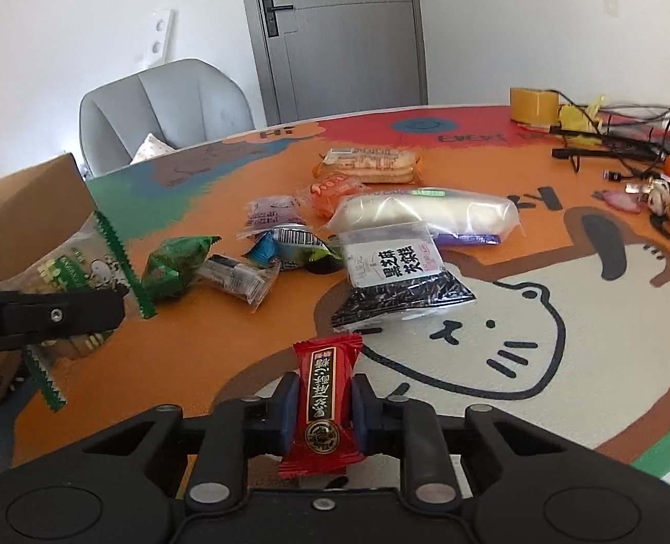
(1) Are the camera and the red snack packet at pixel <325, 393> separated by more than 6.2 cm?
[A] Yes
[B] No
Solution: [A]
(2) Who's closer to the camera, the box at pixel <3, 222> or the spot at pixel <282, 104>?
[A] the spot at pixel <282, 104>
[B] the box at pixel <3, 222>
Solution: [B]
(3) which of the spot at pixel <17, 390> and the spot at pixel <317, 428> does the camera see from farther away
[A] the spot at pixel <317, 428>
[B] the spot at pixel <17, 390>
Solution: [B]
(4) quick check: the spot at pixel <46, 297> or the spot at pixel <257, 204> closer to cam?
[A] the spot at pixel <46, 297>
[B] the spot at pixel <257, 204>
Solution: [A]
(5) which one closer to camera, the spot at pixel <161, 16> or the spot at pixel <159, 384>?
[A] the spot at pixel <161, 16>
[B] the spot at pixel <159, 384>
Solution: [B]
(6) Measure the red snack packet at pixel <325, 393> to the box at pixel <3, 222>, straight line.
[A] 99.3 cm
[B] 24.4 cm
[C] 200.4 cm
[D] 49.2 cm
Solution: [B]
